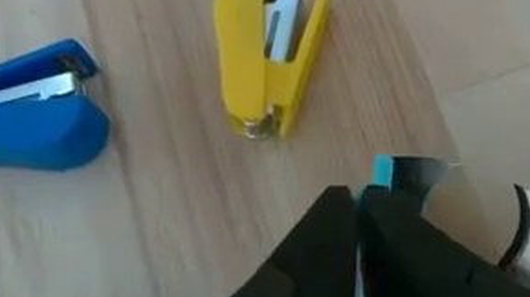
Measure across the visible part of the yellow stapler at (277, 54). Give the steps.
True size ~ 2.2 cm
Edge pixels: (219, 40), (312, 63)
Apparent size = sqrt((312 - 219)**2 + (63 - 40)**2) = 96 px
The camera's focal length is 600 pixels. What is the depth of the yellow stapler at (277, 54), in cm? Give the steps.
Depth = focal length * true size / apparent size = 600 * 2.2 / 96 = 13.8 cm
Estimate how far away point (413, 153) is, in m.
0.14
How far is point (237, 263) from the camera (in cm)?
13.4
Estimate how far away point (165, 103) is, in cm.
14.7
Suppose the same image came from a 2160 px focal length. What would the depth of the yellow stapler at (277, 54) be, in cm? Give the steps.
Depth = focal length * true size / apparent size = 2160 * 2.2 / 96 = 49.5 cm
